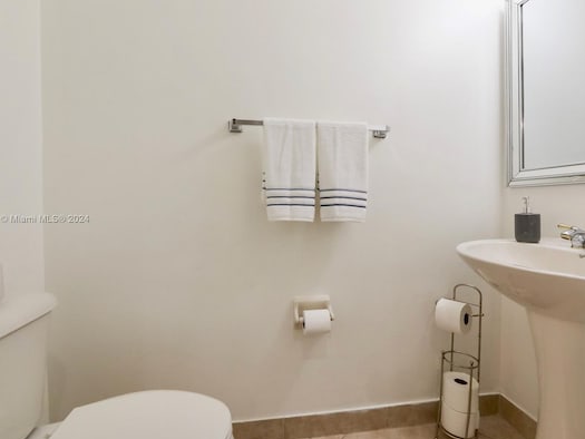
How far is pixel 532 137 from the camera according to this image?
124 cm

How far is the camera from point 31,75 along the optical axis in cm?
107

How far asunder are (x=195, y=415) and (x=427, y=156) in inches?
49.7

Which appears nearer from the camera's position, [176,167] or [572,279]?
[572,279]

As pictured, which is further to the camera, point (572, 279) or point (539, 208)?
point (539, 208)

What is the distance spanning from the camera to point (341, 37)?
1.24 metres

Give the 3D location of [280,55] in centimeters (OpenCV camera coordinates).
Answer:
(-5, -66, 121)

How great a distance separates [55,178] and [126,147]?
0.27 meters

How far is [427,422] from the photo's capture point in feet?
4.34

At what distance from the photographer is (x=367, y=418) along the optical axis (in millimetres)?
1293

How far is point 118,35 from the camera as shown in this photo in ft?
3.73

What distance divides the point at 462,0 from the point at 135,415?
1.95 metres

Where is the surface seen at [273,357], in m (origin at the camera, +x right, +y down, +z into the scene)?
(-0.07, 0.57, 1.24)

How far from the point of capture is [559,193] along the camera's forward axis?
1114 mm

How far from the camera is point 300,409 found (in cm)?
127

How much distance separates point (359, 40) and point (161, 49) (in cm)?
79

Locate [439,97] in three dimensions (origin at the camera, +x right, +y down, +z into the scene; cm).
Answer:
(65, -54, 131)

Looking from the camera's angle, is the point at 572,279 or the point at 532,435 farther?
the point at 532,435

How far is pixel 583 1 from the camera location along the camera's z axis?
3.44 feet

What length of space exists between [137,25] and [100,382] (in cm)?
135

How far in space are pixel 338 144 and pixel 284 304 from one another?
0.68 metres
